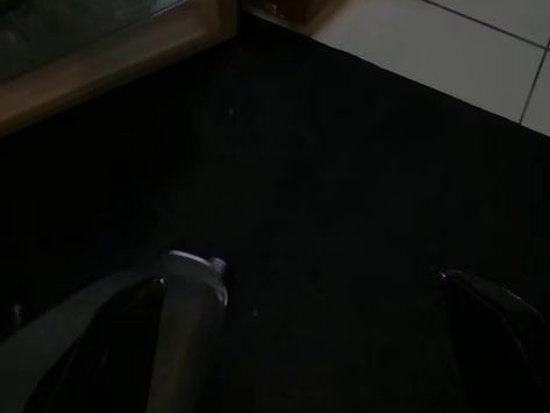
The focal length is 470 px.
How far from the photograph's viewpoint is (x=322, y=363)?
1.718 feet

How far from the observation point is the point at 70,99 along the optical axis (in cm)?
51.5

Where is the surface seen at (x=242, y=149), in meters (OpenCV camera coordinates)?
(-0.038, -0.065, 0.543)

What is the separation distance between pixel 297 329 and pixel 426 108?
0.991ft

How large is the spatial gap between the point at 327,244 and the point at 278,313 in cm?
9.5

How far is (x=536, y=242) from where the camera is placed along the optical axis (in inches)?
21.77

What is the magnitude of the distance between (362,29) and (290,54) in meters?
0.098

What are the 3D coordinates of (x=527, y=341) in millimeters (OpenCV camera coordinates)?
(40, 22, 76)

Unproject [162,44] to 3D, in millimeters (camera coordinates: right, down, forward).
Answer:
(-123, -176, 511)

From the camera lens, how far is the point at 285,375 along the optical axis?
519mm

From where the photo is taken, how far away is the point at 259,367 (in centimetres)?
51.8

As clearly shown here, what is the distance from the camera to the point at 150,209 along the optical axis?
52.8 cm

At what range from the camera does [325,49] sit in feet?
1.877

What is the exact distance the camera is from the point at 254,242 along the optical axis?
1.741ft

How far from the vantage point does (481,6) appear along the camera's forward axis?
0.604 meters

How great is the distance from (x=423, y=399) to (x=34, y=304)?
445mm

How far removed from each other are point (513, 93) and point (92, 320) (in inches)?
24.55

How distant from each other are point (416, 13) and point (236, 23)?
0.749 feet
